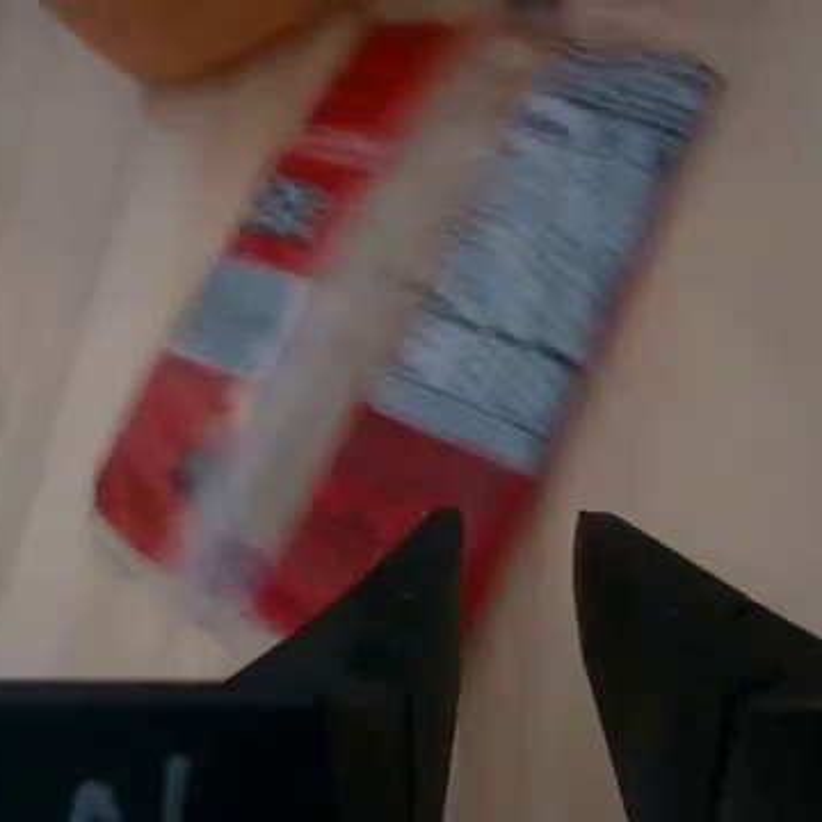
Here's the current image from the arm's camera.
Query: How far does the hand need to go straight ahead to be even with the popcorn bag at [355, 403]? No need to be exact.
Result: ~5 cm.
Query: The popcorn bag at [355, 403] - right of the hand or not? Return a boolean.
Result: False
